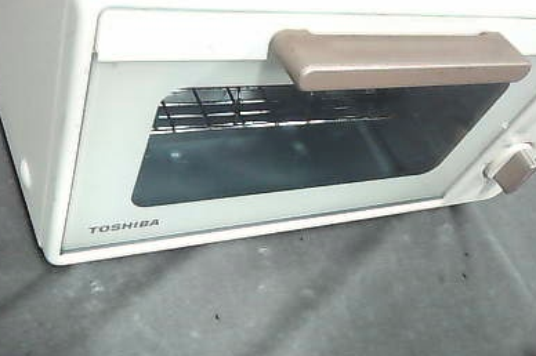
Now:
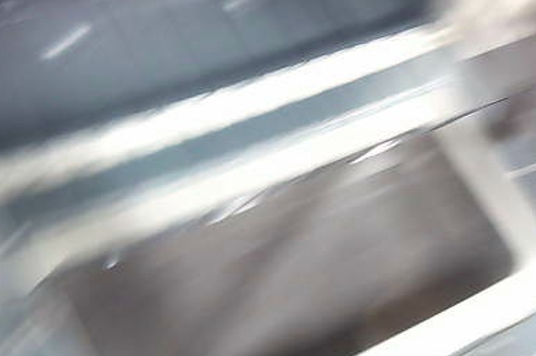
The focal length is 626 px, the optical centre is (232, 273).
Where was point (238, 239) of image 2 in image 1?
[263, 310]
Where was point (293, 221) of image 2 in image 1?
[304, 304]
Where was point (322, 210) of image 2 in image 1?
[326, 300]
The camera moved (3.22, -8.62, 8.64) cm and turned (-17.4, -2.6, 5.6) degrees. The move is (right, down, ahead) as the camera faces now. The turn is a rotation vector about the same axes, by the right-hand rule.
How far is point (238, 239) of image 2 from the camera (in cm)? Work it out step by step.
In image 1: (263, 310)
Lens distortion: small
With the camera's turn undone = (263, 310) rotated by (17.4, 2.6, -5.6) degrees = (287, 112)
Parallax in y = 112 - 239 = -127 px
Pixels from centre = 112 - 273 = -161 px
Depth = (focal length * move down - pixels from centre * move ahead) / parallax = (626 * (-8.62) - (-161) * 8.64) / (-127) = (-5396.12 - (-1391.04)) / (-127) = -4005.08 / (-127) = 31.5 cm
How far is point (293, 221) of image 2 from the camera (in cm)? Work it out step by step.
In image 1: (304, 304)
Lens distortion: small
With the camera's turn undone = (304, 304) rotated by (17.4, 2.6, -5.6) degrees = (329, 101)
Parallax in y = 101 - 221 = -120 px
Pixels from centre = 101 - 273 = -172 px
Depth = (focal length * move down - pixels from centre * move ahead) / parallax = (626 * (-8.62) - (-172) * 8.64) / (-120) = (-5396.12 - (-1486.08)) / (-120) = -3910.04 / (-120) = 32.6 cm
